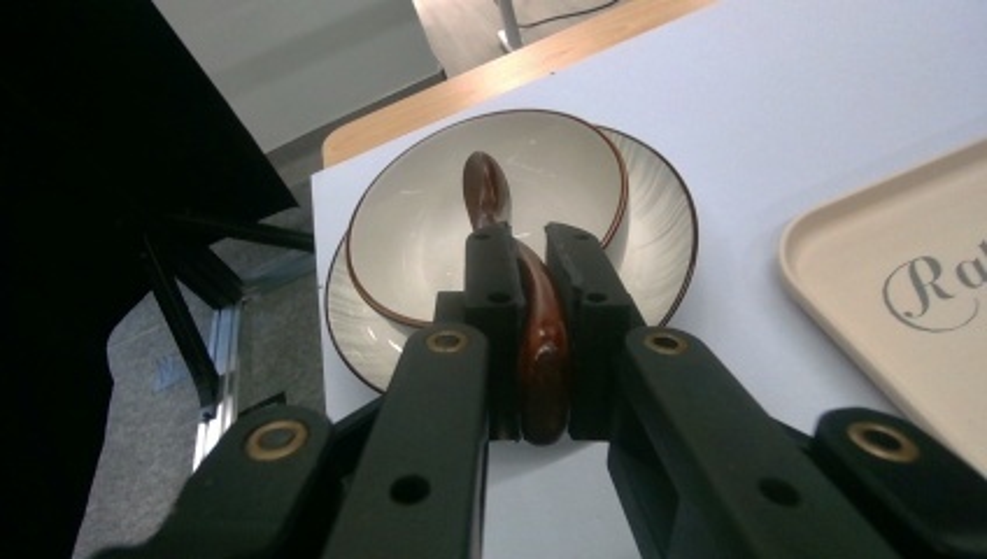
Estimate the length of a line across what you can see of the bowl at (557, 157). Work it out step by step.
True span: about 11.2 cm
Edges: (348, 255), (621, 161)
Span in the image = sqrt((621 - 348)^2 + (255 - 161)^2) = 289 px
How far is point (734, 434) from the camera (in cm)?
5.9
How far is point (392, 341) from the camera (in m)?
0.23
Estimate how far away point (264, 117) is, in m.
1.63
